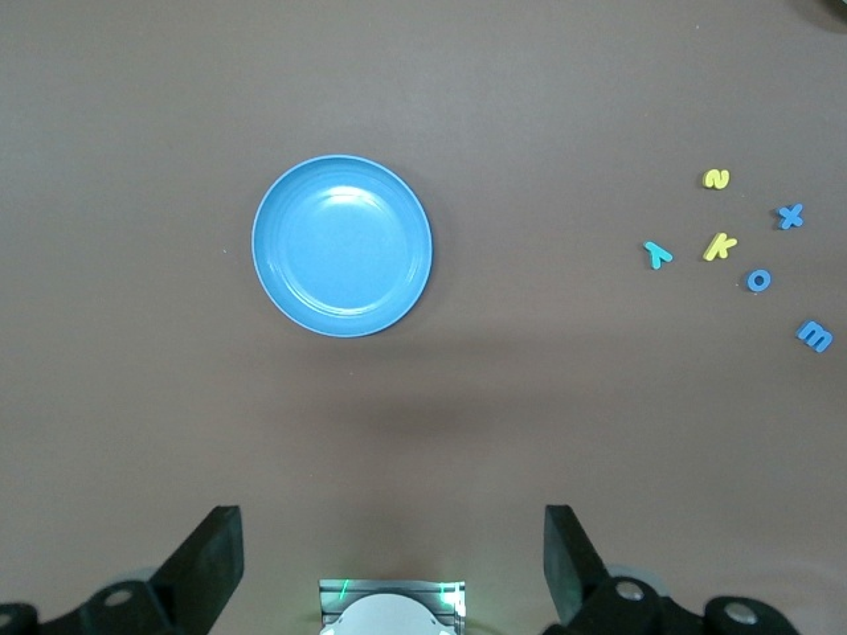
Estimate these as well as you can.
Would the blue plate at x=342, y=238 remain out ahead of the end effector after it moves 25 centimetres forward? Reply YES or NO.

YES

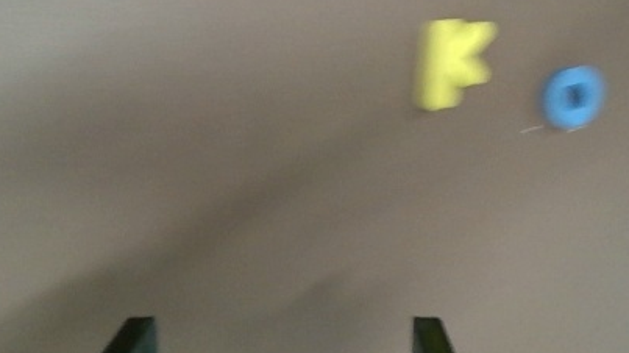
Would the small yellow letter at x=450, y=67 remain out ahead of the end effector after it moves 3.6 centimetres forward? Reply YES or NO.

YES

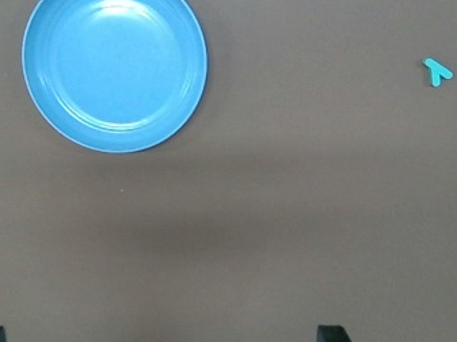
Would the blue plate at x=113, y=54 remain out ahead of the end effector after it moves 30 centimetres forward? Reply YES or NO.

YES

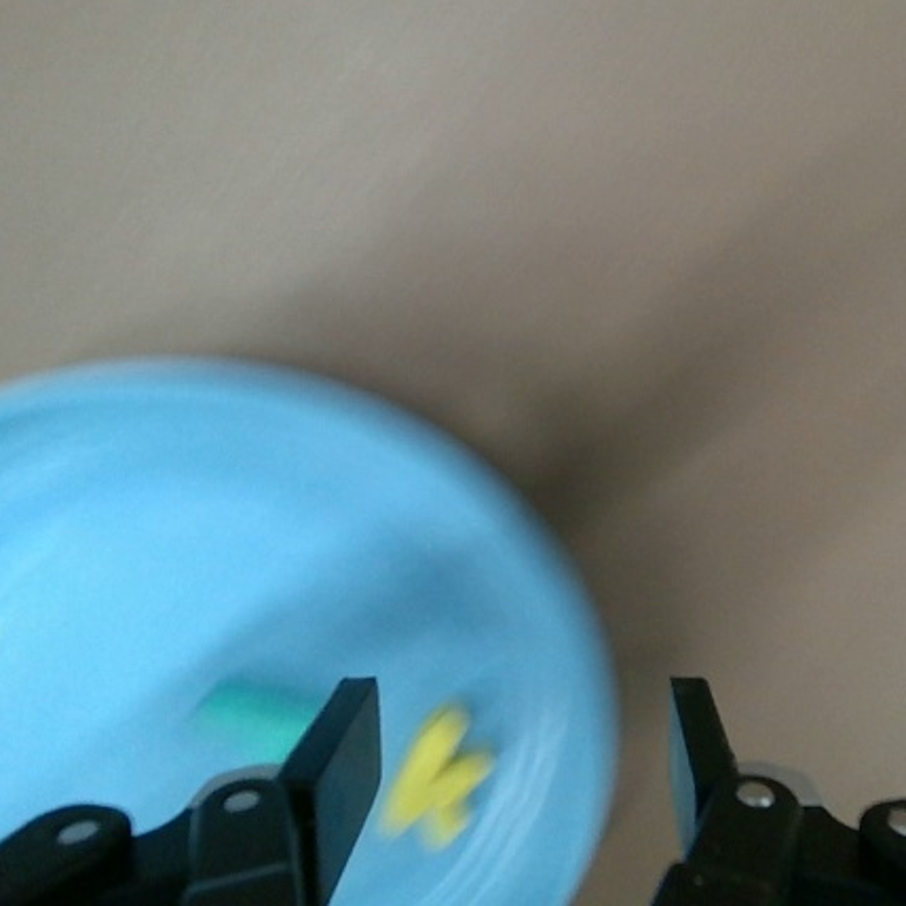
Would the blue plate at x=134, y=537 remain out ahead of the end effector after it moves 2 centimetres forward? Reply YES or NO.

YES

